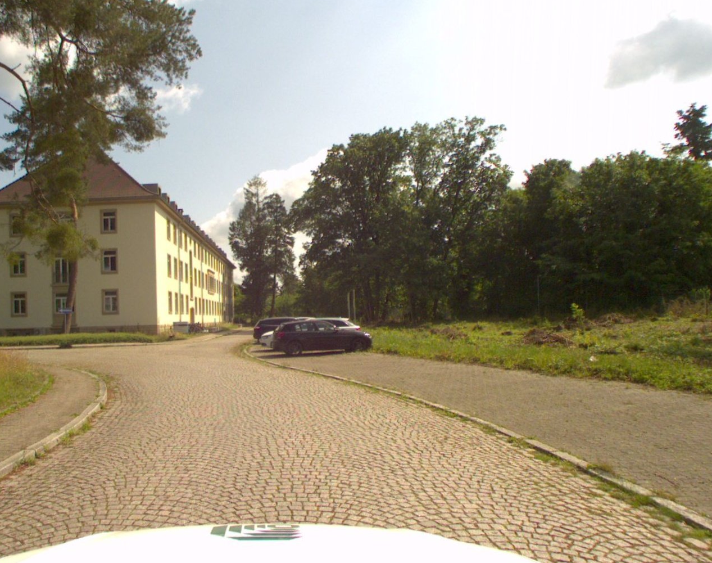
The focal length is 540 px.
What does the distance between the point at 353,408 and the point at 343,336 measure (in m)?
13.8

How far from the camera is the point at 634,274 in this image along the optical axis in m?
55.1

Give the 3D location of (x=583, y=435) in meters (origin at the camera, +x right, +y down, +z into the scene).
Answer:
(2.78, 1.95, 7.53)

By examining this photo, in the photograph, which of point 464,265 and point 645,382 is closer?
point 645,382

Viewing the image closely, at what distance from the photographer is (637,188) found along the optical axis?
5668cm

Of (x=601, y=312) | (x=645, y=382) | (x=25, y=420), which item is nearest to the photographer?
(x=25, y=420)

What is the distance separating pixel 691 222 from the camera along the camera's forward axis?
55.5m

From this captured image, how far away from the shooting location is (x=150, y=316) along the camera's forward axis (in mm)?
44802

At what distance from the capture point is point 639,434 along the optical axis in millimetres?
7507

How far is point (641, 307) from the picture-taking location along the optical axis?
2036 inches

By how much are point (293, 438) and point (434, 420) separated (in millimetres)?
2414

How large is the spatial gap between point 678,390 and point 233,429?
842 cm

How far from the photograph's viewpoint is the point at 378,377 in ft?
47.1

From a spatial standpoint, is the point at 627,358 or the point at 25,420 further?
the point at 627,358

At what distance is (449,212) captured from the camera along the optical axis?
226ft

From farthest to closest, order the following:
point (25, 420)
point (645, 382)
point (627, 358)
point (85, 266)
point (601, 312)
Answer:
point (601, 312)
point (85, 266)
point (627, 358)
point (645, 382)
point (25, 420)

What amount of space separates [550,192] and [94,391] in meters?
65.4

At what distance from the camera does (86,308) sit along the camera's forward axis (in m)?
44.1

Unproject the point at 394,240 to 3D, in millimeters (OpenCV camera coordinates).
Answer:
(3340, -4115, 59436)

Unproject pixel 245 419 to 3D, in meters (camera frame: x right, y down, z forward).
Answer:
(-1.69, 2.06, 7.93)

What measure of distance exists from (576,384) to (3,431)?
1078cm

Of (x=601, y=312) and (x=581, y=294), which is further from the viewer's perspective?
(x=581, y=294)

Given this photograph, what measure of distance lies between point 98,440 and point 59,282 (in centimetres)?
4373
